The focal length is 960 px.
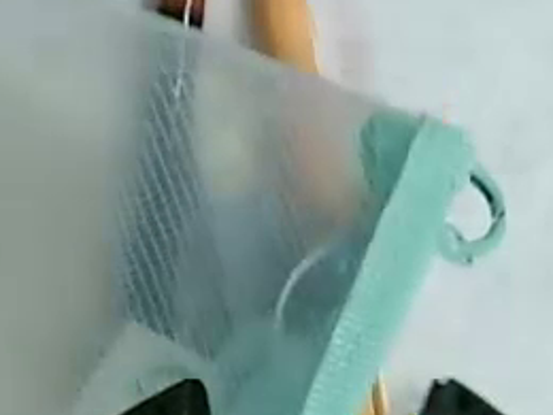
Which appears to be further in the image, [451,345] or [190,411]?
[451,345]

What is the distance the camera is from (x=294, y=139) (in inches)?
8.29

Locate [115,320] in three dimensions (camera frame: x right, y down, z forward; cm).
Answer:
(-3.4, 2.4, 20.0)

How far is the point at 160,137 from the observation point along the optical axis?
0.207 metres

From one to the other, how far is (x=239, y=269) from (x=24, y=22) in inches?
2.75

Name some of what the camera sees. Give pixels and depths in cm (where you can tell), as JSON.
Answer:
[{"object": "yellow pen", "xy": [281, 3], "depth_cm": 21.3}, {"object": "zip ring", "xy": [477, 213]}]

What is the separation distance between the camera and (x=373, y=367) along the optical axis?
0.521 ft

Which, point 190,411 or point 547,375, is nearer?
point 190,411

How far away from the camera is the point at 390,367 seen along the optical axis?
0.208 m

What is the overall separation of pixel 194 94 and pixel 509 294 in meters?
0.083

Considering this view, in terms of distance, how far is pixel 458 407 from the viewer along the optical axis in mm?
126

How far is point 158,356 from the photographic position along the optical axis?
0.200 m

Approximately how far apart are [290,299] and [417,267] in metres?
0.047

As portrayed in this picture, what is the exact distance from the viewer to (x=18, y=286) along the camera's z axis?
7.81 inches

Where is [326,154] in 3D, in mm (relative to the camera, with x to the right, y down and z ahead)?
(11, -12, 210)

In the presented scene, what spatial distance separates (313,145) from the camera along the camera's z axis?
0.691 feet
